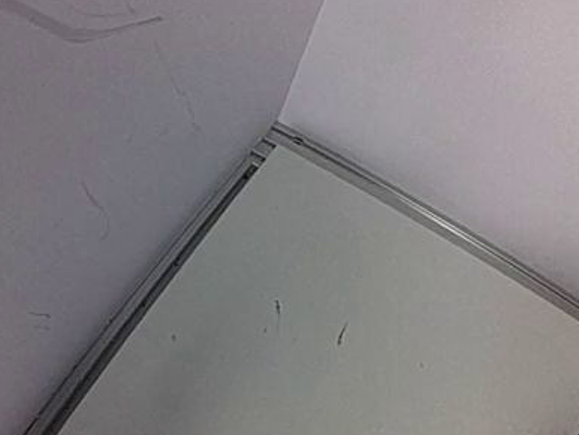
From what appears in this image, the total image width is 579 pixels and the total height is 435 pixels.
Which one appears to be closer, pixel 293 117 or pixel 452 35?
pixel 452 35

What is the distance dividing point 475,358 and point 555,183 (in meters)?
0.227

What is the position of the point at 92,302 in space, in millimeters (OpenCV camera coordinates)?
(-144, 61, 350)

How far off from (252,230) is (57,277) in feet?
0.801

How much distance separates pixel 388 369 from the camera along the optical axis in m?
0.442

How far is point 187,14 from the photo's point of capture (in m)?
0.266

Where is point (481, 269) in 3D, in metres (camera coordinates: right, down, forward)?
(0.224, 0.059, 0.565)

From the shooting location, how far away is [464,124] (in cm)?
54.6

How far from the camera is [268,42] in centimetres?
42.7

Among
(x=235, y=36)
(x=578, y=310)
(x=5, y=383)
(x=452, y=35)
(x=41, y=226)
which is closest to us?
(x=41, y=226)

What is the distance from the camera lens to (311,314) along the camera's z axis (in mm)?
456

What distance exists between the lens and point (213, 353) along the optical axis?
402 millimetres

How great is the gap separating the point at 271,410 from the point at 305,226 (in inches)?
7.98

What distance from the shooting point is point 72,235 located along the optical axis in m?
0.272

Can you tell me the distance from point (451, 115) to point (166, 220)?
33.2 centimetres

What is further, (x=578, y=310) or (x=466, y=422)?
(x=578, y=310)

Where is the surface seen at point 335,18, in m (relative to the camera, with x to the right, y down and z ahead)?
(0.051, -0.219, 0.532)

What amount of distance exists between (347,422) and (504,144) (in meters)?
0.350

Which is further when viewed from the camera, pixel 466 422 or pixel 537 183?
pixel 537 183

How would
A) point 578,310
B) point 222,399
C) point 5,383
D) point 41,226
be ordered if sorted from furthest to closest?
point 578,310 → point 222,399 → point 5,383 → point 41,226

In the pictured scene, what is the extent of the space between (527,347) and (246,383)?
1.051 ft

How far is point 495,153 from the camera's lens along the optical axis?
55.1 cm

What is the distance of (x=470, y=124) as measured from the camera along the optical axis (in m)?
0.544
